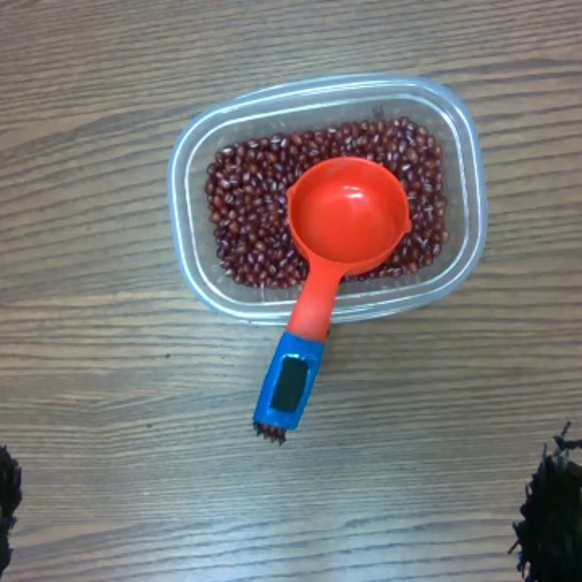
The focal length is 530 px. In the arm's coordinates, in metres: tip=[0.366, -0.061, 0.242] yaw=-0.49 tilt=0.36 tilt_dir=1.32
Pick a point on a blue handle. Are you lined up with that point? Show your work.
Blue handle: at (288, 385)
Where the gripper would land: (310, 332)
Offset right in the image: about -0.011 m
Offset up in the image: about -0.025 m
Image right, in the arm's axes = (cos(yaw), sin(yaw)) = (cos(-0.49), sin(-0.49)) = (0.882, -0.471)
Image up, in the arm's axes = (-sin(yaw), cos(yaw)) = (0.471, 0.882)
Move = offset right * image right + offset up * image up = -0.011 * (0.882, -0.471) + (-0.025) * (0.471, 0.882) = (-0.021, -0.017) m
New position = tip + move = (0.366, -0.061) + (-0.021, -0.017) = (0.345, -0.078) m
Distance to move = sqrt((-0.021)^2 + (-0.017)^2) = 0.027 m
Lined up (within 0.02 m)? 0.027 >= 0.02, so no
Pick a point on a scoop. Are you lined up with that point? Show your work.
Scoop: at (350, 202)
Where the gripper would land: (310, 332)
Offset right in the image: about 0.020 m
Offset up in the image: about 0.066 m
Image right, in the arm's axes = (cos(yaw), sin(yaw)) = (cos(-0.49), sin(-0.49)) = (0.882, -0.471)
Image up, in the arm's axes = (-sin(yaw), cos(yaw)) = (0.471, 0.882)
Move = offset right * image right + offset up * image up = 0.020 * (0.882, -0.471) + 0.066 * (0.471, 0.882) = (0.049, 0.049) m
New position = tip + move = (0.366, -0.061) + (0.049, 0.049) = (0.415, -0.012) m
Distance to move = sqrt(0.049^2 + 0.049^2) = 0.069 m
Lined up (within 0.02 m)? 0.069 >= 0.02, so no
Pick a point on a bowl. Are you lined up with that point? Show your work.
Bowl: at (317, 104)
Where the gripper would land: (310, 332)
Offset right in the image: about 0.002 m
Offset up in the image: about 0.115 m
Image right, in the arm's axes = (cos(yaw), sin(yaw)) = (cos(-0.49), sin(-0.49)) = (0.882, -0.471)
Image up, in the arm's axes = (-sin(yaw), cos(yaw)) = (0.471, 0.882)
Move = offset right * image right + offset up * image up = 0.002 * (0.882, -0.471) + 0.115 * (0.471, 0.882) = (0.056, 0.100) m
New position = tip + move = (0.366, -0.061) + (0.056, 0.100) = (0.422, 0.039) m
Distance to move = sqrt(0.056^2 + 0.100^2) = 0.115 m
Lined up (within 0.02 m)? 0.115 >= 0.02, so no
